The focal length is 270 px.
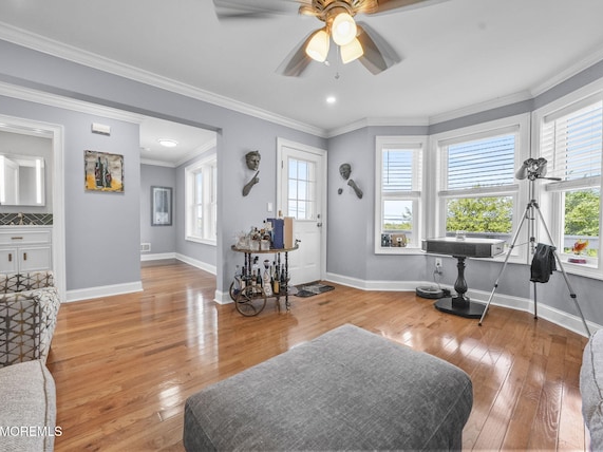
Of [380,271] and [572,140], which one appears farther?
[380,271]

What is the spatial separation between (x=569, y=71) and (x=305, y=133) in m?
2.97

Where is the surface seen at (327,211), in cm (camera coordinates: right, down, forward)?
(44, -24, 457)

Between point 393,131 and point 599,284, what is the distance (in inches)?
109

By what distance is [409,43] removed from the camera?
88.7 inches

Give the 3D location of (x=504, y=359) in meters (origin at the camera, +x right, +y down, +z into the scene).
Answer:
(1.53, 1.01, 2.08)

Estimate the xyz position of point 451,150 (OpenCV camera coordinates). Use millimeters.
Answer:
(2073, -1049, 3787)

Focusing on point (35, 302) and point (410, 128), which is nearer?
point (35, 302)

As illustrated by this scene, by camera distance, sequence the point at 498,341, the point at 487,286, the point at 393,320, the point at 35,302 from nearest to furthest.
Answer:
the point at 35,302, the point at 498,341, the point at 393,320, the point at 487,286

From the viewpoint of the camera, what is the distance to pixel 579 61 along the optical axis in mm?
2523

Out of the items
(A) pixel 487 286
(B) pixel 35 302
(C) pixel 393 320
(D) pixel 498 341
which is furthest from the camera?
(A) pixel 487 286

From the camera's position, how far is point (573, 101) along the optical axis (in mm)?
2652

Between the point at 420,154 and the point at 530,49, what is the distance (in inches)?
67.4

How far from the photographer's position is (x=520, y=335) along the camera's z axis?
2.51m

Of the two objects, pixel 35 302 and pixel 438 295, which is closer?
pixel 35 302

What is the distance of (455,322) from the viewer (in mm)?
2802

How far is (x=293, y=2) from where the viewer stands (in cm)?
145

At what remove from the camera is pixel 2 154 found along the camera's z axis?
3643 mm

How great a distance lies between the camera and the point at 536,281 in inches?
101

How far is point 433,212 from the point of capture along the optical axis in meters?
3.89

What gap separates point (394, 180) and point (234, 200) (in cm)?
235

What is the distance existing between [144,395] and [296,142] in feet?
11.5

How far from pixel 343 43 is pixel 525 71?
2362mm
